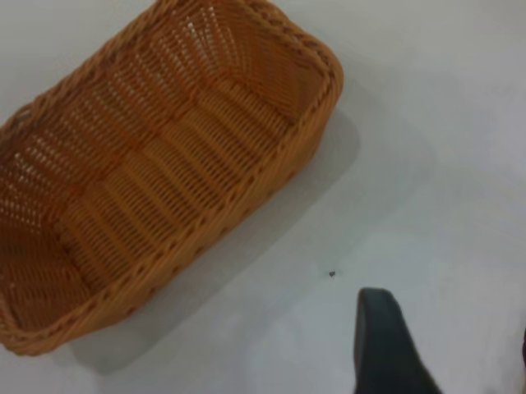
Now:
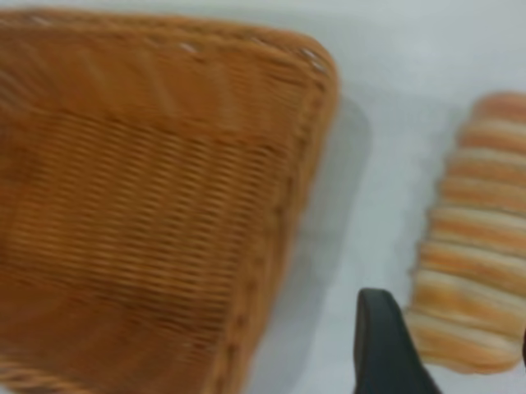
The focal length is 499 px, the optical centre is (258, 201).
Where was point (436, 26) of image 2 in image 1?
out of view
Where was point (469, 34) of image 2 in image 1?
out of view
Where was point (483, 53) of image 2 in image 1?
out of view
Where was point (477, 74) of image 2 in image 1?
out of view
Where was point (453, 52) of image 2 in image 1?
out of view
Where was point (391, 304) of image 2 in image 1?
on the gripper
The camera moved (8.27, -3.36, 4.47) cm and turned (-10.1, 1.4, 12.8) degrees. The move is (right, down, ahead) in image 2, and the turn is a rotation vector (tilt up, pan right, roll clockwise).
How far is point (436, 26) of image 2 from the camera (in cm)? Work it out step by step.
Same point in image 1: out of view, so can't triangulate
Estimated depth ≈ 31.0 cm
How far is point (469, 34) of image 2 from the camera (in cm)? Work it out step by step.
Same point in image 1: out of view, so can't triangulate
Estimated depth ≈ 30.2 cm
